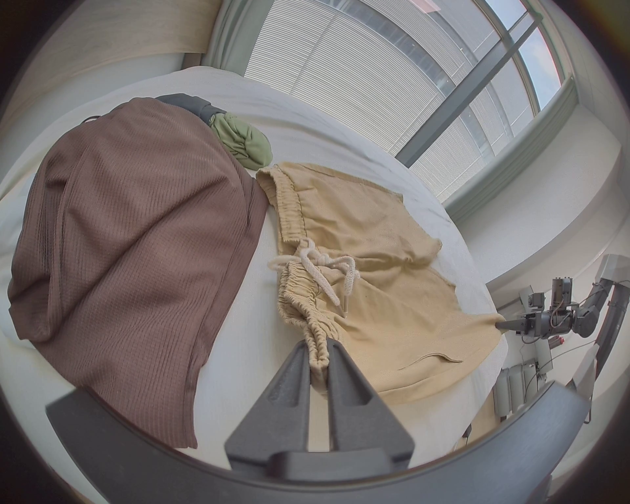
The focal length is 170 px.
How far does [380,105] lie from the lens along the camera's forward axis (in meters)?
0.940

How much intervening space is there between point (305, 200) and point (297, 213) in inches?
0.92

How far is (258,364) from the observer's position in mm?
121

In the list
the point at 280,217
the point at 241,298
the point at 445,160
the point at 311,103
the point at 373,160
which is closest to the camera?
the point at 241,298

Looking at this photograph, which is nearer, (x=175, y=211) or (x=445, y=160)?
(x=175, y=211)

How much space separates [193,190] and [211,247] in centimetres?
5.5

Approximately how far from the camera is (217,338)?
0.117 metres

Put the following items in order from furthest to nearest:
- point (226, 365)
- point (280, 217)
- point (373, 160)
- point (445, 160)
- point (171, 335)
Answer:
1. point (445, 160)
2. point (373, 160)
3. point (280, 217)
4. point (226, 365)
5. point (171, 335)

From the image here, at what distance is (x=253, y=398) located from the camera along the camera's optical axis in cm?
10.3

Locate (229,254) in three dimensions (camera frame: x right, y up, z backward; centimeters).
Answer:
(-8.2, -0.2, -15.3)

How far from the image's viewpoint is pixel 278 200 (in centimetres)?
20.0

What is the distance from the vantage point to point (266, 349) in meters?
0.132

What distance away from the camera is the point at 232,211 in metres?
0.163

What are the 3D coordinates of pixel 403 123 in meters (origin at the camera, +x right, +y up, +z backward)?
(0.689, 1.012, -1.038)

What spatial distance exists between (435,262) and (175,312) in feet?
1.752

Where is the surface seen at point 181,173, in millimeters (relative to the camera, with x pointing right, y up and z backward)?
(-125, 75, -125)

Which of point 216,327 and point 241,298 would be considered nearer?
point 216,327

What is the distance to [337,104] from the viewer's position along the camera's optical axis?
3.106ft

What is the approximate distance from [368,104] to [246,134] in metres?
1.219

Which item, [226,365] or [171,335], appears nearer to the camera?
[171,335]

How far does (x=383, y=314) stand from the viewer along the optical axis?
0.199m

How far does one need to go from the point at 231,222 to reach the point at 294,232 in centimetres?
7.0

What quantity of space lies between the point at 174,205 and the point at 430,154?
5.531ft
